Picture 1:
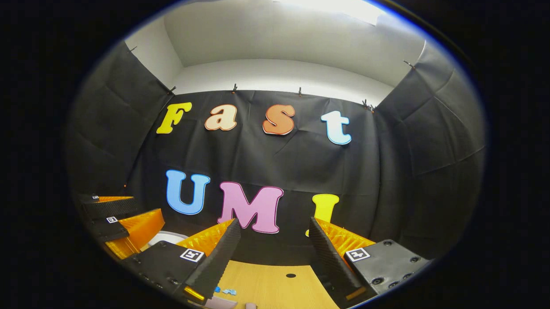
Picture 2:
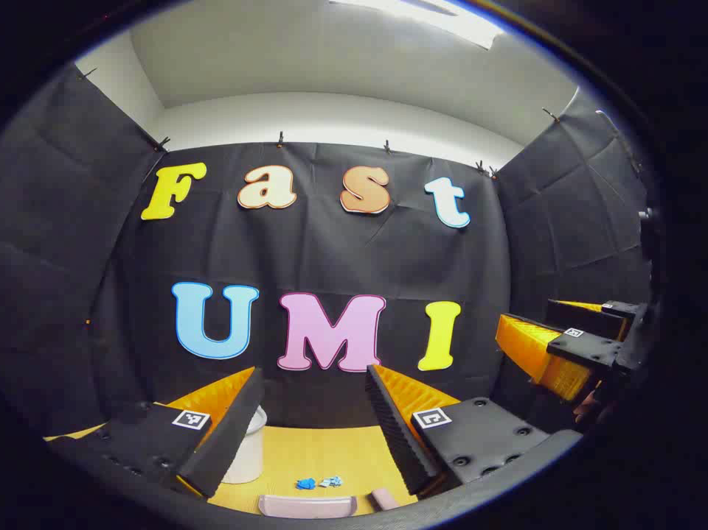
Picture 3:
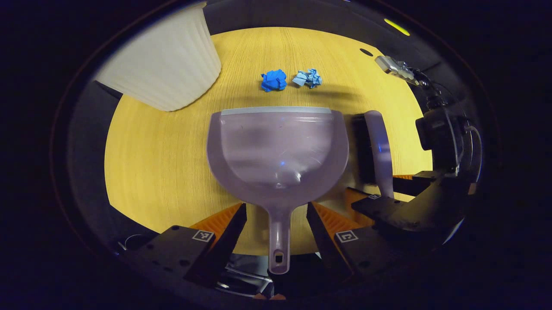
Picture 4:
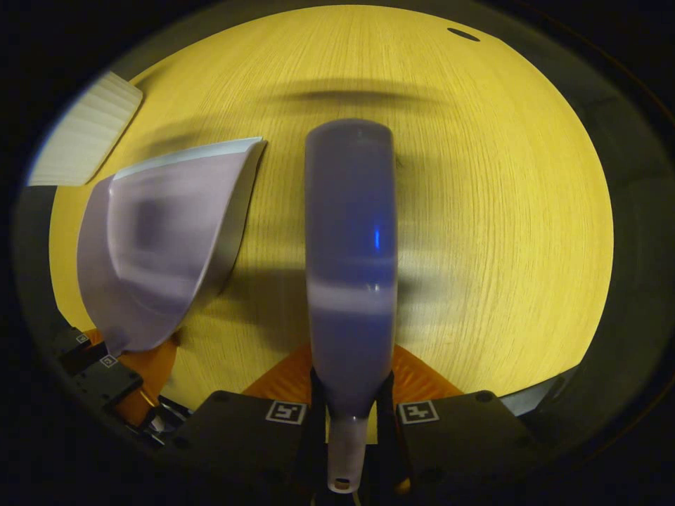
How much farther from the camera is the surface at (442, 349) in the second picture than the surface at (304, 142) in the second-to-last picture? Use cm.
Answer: 48.9 cm
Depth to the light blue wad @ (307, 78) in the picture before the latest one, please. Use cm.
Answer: about 21.3 cm
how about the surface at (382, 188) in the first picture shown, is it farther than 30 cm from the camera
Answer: yes
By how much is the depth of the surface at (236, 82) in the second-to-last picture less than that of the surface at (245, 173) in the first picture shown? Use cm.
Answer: 53.3 cm
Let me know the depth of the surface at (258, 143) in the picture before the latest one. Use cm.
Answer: about 20.7 cm
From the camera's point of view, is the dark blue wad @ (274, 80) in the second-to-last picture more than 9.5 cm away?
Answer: yes
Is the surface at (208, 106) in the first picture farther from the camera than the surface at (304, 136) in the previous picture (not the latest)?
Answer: yes
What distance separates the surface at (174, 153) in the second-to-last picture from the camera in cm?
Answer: about 21.6 cm
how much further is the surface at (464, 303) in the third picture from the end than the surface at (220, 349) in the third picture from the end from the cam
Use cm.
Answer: about 16.3 cm
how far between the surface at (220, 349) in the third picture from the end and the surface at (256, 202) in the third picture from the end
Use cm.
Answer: about 52.1 cm
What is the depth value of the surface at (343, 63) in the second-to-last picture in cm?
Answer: about 23.3 cm
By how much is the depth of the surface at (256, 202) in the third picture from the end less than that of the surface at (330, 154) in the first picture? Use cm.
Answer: 11.2 cm
